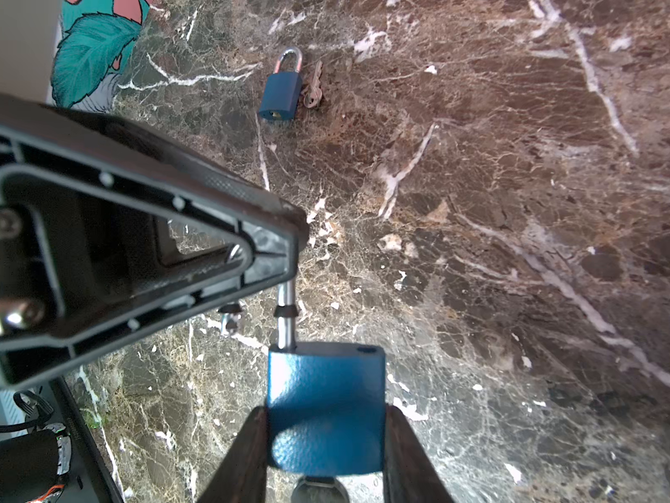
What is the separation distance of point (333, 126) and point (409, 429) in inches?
8.62

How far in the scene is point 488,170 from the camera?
18.5 centimetres

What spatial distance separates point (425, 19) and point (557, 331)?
0.22 m

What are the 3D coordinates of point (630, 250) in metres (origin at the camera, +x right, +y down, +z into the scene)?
(0.149, 0.000, 0.150)

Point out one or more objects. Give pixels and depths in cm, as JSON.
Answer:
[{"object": "silver key", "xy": [313, 89], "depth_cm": 25.6}, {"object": "closed blue padlock", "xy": [280, 90], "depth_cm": 25.6}, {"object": "blue metal padlock", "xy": [326, 400], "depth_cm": 8.2}]

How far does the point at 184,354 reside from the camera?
0.872 ft

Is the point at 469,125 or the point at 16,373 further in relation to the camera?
the point at 469,125

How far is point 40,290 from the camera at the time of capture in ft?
0.22

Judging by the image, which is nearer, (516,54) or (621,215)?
(621,215)

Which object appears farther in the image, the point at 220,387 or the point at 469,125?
the point at 220,387

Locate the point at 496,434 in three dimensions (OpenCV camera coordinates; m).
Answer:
(0.089, 0.095, 0.157)

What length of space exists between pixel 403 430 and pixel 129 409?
0.33m

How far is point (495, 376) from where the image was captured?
0.16 metres

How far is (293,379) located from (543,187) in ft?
0.57

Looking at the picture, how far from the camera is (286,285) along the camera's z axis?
0.290 feet

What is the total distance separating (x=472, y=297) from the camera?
0.573 feet

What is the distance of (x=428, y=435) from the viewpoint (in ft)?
0.56

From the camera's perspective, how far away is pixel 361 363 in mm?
83
